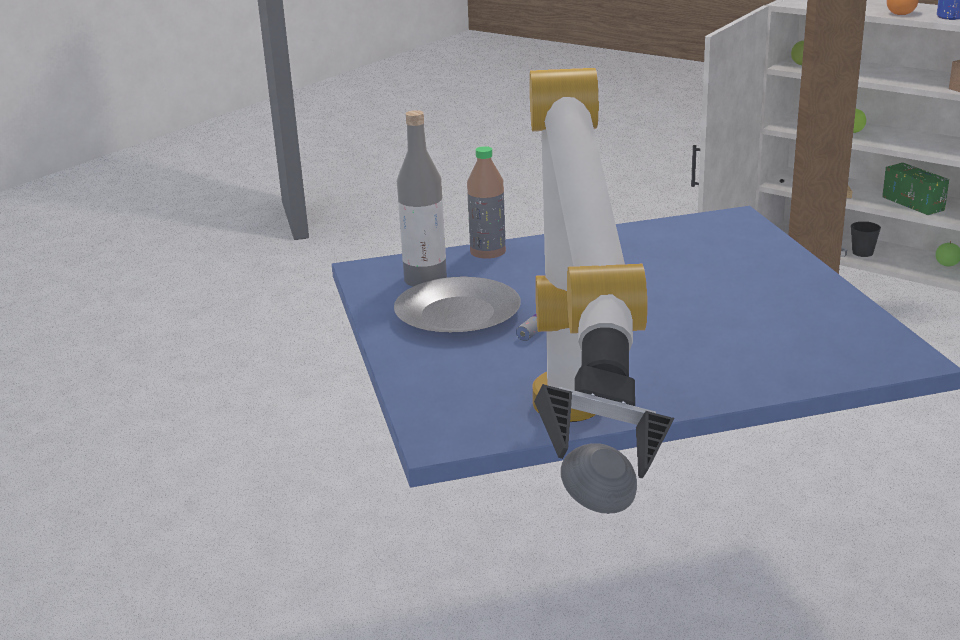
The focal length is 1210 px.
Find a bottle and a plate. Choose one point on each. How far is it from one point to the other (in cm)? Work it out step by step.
Bottle: at (486, 207), depth ≈ 215.4 cm
Plate: at (457, 304), depth ≈ 202.3 cm
Gap across the image ≈ 18.2 cm
Depth gap = 215.4 - 202.3 = 13.1 cm
Straight-line distance = √(gap across the image² + depth gap²) = √(18.2² + 13.1²) = 22.4 cm
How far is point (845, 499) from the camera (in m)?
2.540
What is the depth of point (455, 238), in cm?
389.3
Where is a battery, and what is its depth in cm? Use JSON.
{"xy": [527, 329], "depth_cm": 189.0}
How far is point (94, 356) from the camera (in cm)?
325.8
